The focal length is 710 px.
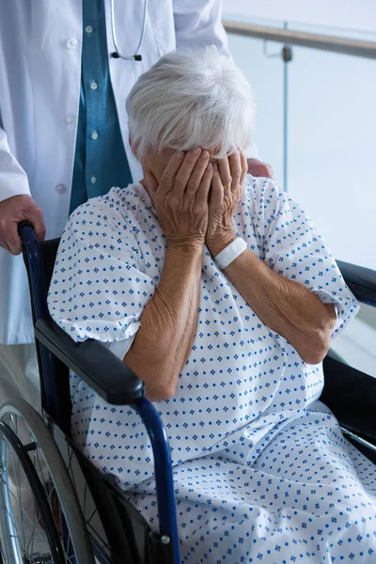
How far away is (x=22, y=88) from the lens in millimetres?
1745

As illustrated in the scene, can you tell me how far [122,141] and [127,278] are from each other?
1.85ft

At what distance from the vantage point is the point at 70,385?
5.07ft

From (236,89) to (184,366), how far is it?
22.5 inches

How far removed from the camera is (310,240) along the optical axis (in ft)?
5.20

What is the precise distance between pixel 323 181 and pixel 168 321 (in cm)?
213

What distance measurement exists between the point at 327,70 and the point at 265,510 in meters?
2.22

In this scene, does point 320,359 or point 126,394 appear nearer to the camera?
point 126,394

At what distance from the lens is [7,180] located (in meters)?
1.60

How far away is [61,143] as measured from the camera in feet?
5.79

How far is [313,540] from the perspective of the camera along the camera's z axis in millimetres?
1245

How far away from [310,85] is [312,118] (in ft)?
0.50

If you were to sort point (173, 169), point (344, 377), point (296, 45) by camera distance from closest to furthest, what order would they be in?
point (173, 169)
point (344, 377)
point (296, 45)

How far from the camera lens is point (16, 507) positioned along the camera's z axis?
2.00 meters

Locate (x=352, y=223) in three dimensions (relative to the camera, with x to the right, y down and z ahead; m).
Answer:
(0.74, -0.26, 3.20)

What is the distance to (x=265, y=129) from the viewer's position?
3387 millimetres

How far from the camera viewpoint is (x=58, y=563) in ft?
4.47

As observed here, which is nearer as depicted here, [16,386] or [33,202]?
[33,202]

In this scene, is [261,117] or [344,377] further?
[261,117]

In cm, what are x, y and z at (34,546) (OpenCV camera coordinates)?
(-39, 68, 183)

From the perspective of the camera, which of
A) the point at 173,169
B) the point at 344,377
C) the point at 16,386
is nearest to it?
the point at 173,169

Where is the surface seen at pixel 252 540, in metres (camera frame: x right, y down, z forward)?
(0.11, 0.44, 1.23)

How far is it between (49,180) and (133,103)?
1.41 feet
